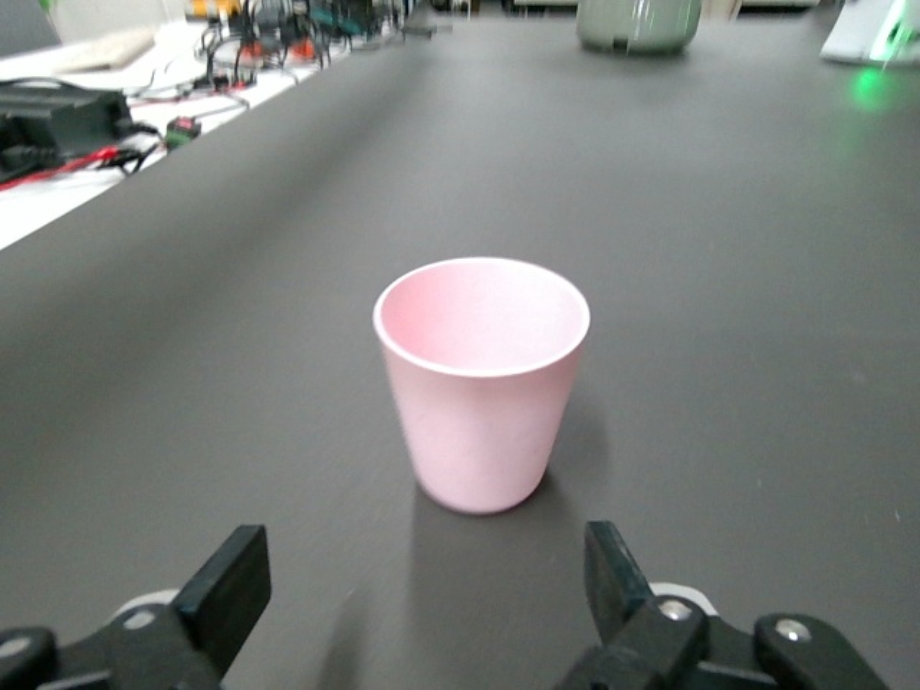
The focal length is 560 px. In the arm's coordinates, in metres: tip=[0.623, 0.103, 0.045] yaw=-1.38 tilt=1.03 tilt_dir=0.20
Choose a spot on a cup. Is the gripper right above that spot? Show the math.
Cup: at (480, 334)
Where the gripper would land: (438, 627)
Gap right in the picture ≈ 0.018 m
Gap up in the picture ≈ 0.100 m
Picture right, in the arm's axes = (cos(yaw), sin(yaw)) = (cos(-1.38), sin(-1.38)) = (0.190, -0.982)
Picture up, in the arm's axes = (-sin(yaw), cos(yaw)) = (0.982, 0.190)
Move = gap right × picture right + gap up × picture up = 0.018 × (0.190, -0.982) + 0.100 × (0.982, 0.190) = (0.102, 0.001) m
New position = tip + move = (0.623, 0.103) + (0.102, 0.001) = (0.725, 0.104) m
Length of the move = √(0.102² + 0.001²) = 0.102 m
Lined up (within 0.02 m)? 0.102 ≥ 0.02, so no
